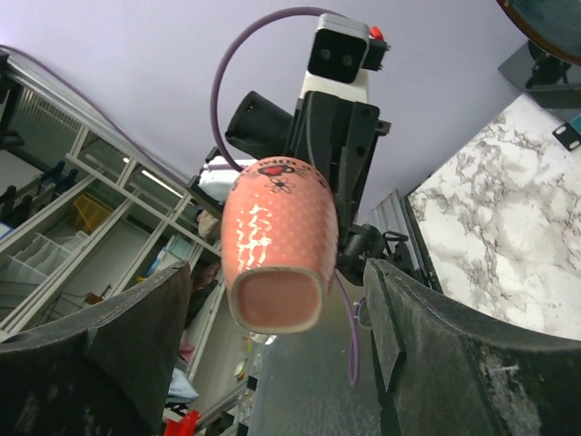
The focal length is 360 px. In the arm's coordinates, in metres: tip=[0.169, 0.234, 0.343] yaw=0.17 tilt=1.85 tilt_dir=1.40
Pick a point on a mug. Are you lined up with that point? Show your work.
Mug: at (279, 220)
Going straight down, the gripper lands at: (279, 267)
Error right in the image ≈ 0.008 m
Error up in the image ≈ 0.023 m
Image right, in the arm's axes = (cos(yaw), sin(yaw)) = (cos(0.17), sin(0.17)) = (0.986, 0.169)
Image up, in the arm's axes = (-sin(yaw), cos(yaw)) = (-0.169, 0.986)
Move = error right × image right + error up × image up = 0.008 × (0.986, 0.169) + 0.023 × (-0.169, 0.986) = (0.004, 0.024) m
Target = tip + move = (0.169, 0.234) + (0.004, 0.024) = (0.173, 0.258) m
Distance to move = √(0.004² + 0.024²) = 0.024 m
Lined up (within 0.02 m)? 0.024 ≥ 0.02, so no
